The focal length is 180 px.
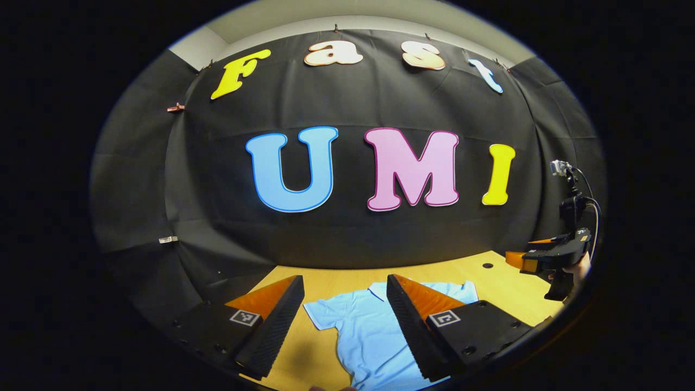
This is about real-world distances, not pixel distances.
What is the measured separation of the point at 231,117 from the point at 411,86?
28.83 inches

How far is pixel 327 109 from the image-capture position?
521mm

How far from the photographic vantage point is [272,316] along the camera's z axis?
7.1 cm

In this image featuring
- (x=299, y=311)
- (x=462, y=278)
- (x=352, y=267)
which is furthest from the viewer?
(x=352, y=267)

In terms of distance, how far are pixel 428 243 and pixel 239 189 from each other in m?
0.770

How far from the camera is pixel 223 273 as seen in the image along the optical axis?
1.913ft

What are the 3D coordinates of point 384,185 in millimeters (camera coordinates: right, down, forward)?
(127, -50, 558)

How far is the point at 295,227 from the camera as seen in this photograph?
2.029ft

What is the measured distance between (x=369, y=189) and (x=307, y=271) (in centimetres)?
47.3

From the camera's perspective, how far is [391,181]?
1.816 ft

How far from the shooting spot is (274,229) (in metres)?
0.621

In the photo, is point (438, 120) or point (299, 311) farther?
point (438, 120)

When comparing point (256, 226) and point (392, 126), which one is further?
point (256, 226)

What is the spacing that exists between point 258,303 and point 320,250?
1.944 ft

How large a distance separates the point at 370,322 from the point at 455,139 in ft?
2.425

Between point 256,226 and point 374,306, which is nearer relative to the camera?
point 374,306

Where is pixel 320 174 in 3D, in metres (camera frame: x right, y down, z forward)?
(-0.084, -0.089, 0.552)

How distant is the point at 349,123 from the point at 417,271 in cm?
68.5

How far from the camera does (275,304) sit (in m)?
0.086

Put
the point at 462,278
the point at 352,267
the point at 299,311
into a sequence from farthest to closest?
the point at 352,267 → the point at 462,278 → the point at 299,311

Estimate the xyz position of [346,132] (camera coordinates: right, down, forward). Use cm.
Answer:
(0.2, -24.5, 52.9)

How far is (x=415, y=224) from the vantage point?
1.951ft

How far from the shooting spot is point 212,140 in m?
0.528
